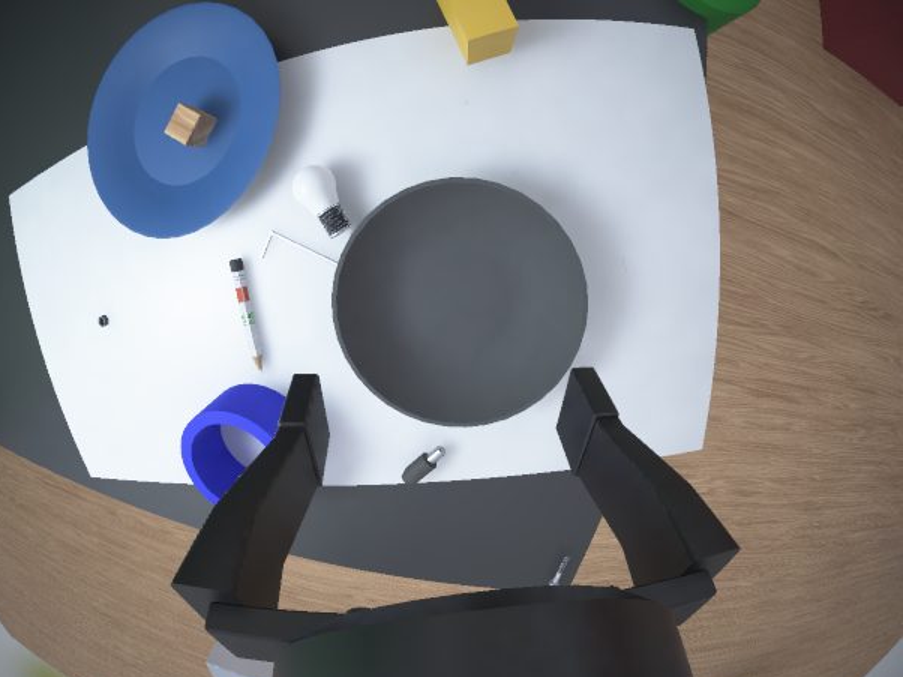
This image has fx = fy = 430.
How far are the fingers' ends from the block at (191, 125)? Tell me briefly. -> The fingertips are 10.0 inches from the block at (191, 125).
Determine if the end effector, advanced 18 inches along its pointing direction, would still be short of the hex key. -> No
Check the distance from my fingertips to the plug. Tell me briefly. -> Distance is 8.1 inches.
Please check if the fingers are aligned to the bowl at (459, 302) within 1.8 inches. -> No
